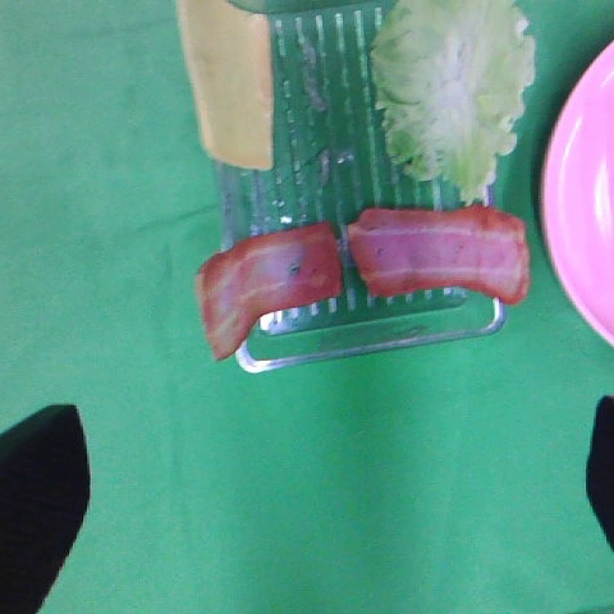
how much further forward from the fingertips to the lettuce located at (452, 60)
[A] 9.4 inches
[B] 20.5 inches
[A] 9.4 inches
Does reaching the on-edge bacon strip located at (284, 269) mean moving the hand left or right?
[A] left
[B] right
[A] left
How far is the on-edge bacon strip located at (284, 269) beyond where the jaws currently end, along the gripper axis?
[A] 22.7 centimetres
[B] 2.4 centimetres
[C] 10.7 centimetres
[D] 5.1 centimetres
[A] 22.7 centimetres
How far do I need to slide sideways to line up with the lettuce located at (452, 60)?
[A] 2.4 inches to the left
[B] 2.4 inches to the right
[B] 2.4 inches to the right
